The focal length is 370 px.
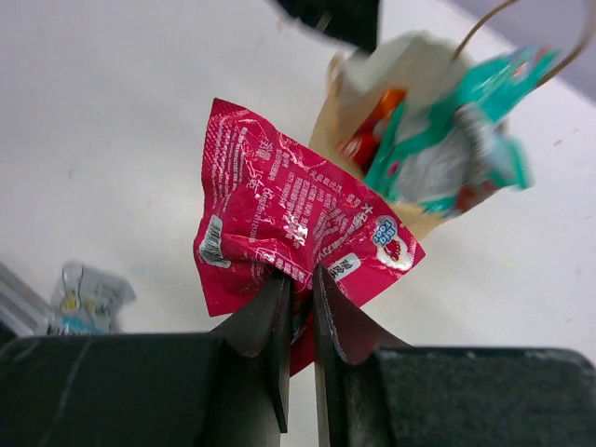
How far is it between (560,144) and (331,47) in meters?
0.360

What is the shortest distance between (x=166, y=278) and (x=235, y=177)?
12.08 inches

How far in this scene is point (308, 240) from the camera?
133mm

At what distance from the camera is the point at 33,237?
0.396 meters

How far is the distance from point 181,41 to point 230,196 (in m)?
0.458

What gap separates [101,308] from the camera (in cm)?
37.1

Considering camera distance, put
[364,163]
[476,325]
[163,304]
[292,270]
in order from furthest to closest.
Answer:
[476,325]
[163,304]
[364,163]
[292,270]

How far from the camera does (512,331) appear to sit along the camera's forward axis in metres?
0.436

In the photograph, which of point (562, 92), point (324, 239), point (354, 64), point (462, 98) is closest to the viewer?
point (324, 239)

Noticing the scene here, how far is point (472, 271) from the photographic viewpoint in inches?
17.80

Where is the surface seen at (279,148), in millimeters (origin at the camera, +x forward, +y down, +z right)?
(137, -30, -10)

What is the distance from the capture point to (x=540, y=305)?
0.451m

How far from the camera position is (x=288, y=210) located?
0.132 m

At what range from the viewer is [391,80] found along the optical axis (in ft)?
1.062

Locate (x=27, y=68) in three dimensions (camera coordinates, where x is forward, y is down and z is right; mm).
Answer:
(452, -201, -347)

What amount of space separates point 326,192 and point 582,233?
0.506m

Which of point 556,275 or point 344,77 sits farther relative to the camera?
point 556,275

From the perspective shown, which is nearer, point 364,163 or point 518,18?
point 364,163

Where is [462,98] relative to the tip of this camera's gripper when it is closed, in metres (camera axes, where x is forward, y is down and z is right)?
(0.090, -0.104, 0.105)

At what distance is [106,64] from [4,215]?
22.2 cm

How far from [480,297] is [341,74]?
31.5 cm

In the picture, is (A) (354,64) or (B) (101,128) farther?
(B) (101,128)

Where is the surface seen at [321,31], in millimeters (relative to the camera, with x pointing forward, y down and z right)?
(231, -126, 10)

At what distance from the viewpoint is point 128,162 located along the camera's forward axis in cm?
43.4

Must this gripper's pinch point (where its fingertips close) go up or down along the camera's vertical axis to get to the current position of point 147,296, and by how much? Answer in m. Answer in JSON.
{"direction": "down", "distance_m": 0.054}

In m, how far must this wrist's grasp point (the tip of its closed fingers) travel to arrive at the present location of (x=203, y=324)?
0.278

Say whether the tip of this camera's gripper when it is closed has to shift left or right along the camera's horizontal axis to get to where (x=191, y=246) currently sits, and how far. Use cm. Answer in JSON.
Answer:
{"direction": "left", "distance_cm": 12.8}
